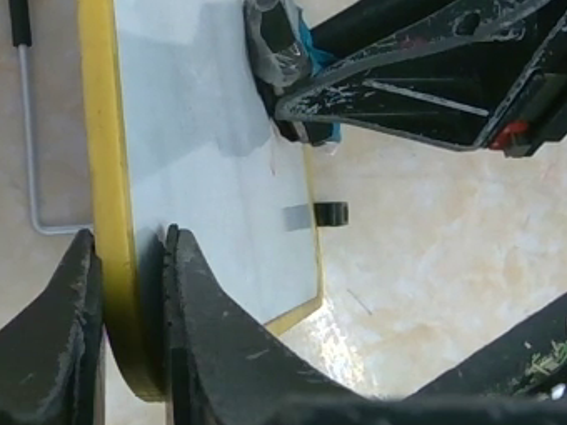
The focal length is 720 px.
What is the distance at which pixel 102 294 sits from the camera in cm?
11.1

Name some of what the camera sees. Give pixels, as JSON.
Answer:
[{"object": "thin wire stand", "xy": [29, 90]}]

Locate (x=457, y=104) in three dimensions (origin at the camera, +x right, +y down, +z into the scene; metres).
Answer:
(0.063, -0.041, 0.282)

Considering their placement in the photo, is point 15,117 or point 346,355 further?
point 346,355

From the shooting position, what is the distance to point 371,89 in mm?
281

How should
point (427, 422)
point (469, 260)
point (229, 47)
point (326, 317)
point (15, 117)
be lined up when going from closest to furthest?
point (427, 422) → point (229, 47) → point (15, 117) → point (326, 317) → point (469, 260)

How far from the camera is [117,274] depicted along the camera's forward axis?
0.121 m

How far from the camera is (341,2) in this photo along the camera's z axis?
0.443 meters

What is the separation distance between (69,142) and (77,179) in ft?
0.066

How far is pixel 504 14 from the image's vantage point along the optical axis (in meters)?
0.237

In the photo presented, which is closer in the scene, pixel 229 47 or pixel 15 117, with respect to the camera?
pixel 229 47

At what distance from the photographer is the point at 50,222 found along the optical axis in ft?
1.182

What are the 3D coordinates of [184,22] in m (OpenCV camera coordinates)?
(-0.025, -0.048, 0.177)

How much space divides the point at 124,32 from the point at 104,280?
0.046m

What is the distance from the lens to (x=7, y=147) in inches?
13.96

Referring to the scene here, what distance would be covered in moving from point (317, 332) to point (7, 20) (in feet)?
0.791

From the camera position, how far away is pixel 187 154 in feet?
0.544

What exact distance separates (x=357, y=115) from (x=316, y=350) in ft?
0.545
